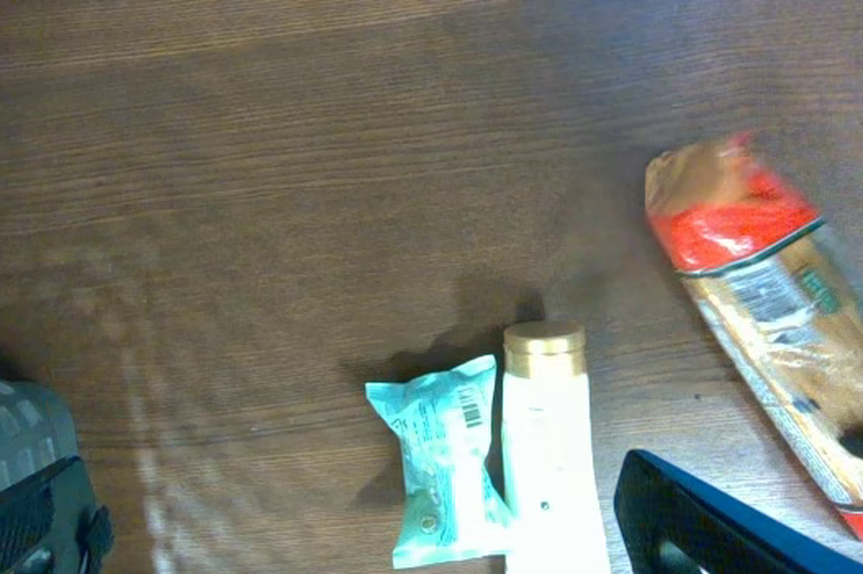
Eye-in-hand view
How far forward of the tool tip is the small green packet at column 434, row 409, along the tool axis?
about 19.1 cm
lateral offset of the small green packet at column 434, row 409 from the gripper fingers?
4.6 cm right
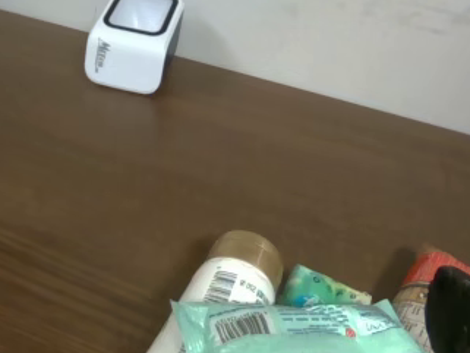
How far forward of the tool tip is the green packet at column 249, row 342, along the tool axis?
about 7.3 cm
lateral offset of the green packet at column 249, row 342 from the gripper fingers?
2.4 cm right
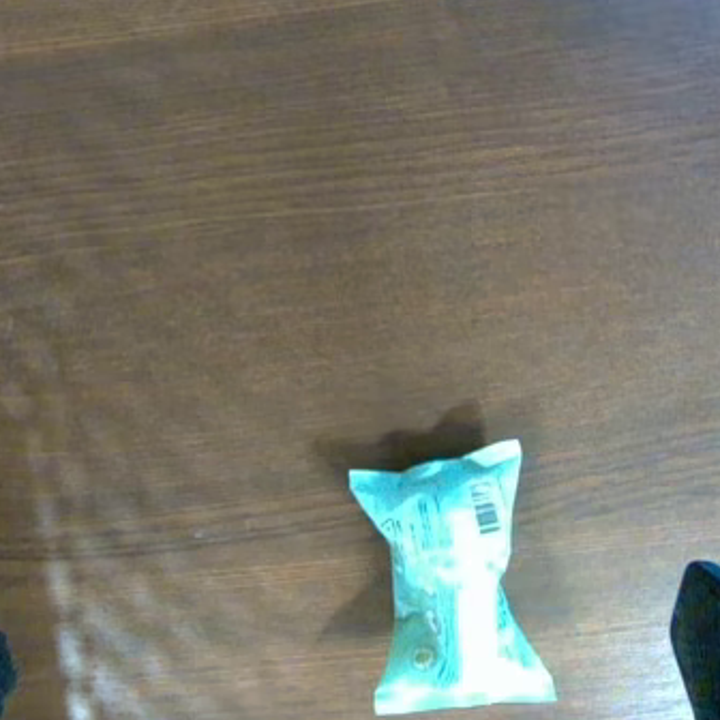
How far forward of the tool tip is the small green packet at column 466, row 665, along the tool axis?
about 15.4 cm
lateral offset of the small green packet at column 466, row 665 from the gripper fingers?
6.0 cm right
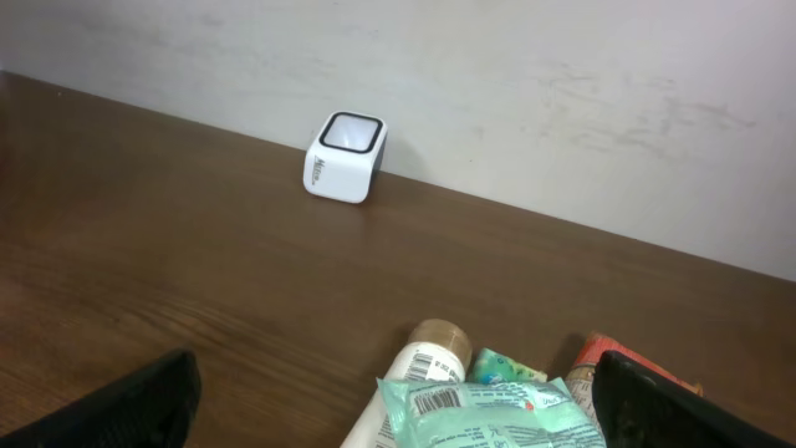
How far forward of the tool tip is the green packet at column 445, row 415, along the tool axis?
about 7.2 cm
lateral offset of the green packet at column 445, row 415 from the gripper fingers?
2.6 cm right
